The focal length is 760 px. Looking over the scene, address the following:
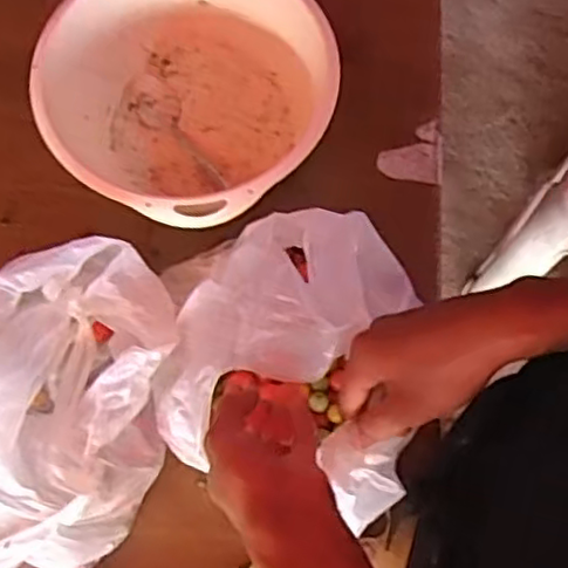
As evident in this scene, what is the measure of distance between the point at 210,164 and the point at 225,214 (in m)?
0.114

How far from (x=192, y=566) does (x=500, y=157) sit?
119.2cm

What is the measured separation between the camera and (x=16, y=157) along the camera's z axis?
72.9 cm

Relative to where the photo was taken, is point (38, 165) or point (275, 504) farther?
point (38, 165)

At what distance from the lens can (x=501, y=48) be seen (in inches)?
65.48

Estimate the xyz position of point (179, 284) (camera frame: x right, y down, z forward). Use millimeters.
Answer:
(-86, 0, 637)

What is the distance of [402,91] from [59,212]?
1.133 feet

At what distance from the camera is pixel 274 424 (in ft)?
1.659

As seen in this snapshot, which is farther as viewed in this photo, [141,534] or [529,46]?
[529,46]

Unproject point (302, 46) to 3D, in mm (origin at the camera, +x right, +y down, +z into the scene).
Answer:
(18, -213, 694)

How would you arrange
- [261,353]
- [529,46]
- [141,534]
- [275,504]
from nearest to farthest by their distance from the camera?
[275,504] → [261,353] → [141,534] → [529,46]

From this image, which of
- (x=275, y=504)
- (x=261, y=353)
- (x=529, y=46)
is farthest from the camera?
(x=529, y=46)

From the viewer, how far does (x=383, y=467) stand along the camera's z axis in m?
0.493

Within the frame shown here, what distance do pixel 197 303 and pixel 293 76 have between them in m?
0.276

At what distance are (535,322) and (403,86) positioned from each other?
1.422ft

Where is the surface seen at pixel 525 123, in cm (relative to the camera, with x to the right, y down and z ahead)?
(51.1, -33.9, 159.8)

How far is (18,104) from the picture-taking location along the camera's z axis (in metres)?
0.742

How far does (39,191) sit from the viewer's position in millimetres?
718

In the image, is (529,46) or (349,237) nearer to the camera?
(349,237)

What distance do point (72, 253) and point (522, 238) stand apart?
76.1 cm

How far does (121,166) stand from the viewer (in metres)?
0.718

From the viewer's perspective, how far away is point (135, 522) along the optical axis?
24.33 inches

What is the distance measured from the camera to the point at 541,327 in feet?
1.233
